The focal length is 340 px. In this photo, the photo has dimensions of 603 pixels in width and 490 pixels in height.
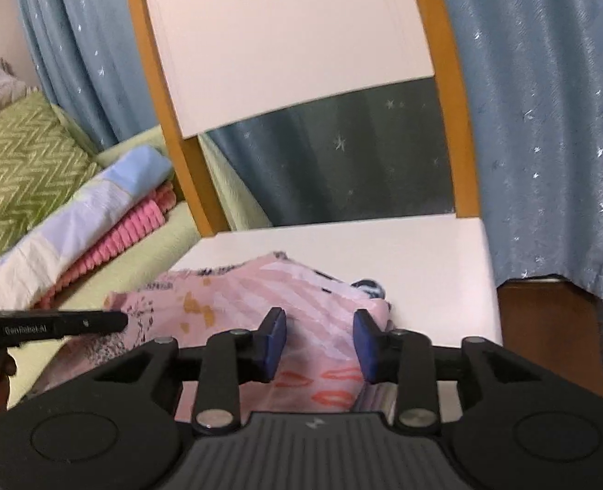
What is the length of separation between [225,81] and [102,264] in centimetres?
39.0

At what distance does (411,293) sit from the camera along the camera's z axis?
0.264 metres

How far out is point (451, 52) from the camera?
246 mm

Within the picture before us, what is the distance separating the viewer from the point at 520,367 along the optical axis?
0.067 meters

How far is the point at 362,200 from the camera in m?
0.683

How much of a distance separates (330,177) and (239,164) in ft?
0.789

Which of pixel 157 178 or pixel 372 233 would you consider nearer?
pixel 372 233

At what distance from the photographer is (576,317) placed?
55.4 centimetres

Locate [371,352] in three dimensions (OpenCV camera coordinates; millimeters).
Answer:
(20, 32, 96)

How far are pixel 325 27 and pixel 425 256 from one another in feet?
0.780

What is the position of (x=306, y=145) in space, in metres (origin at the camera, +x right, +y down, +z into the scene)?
(0.008, -0.201, 0.683)

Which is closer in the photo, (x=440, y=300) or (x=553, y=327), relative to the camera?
(x=440, y=300)

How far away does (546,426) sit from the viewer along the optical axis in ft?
0.147

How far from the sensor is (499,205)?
1.956ft

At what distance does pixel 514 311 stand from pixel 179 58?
783 mm

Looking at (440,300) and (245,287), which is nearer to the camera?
(245,287)

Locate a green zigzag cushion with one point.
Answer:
[7, 167]

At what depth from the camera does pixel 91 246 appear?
1.703ft

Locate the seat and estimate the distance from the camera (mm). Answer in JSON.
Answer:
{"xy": [437, 268], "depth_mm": 276}
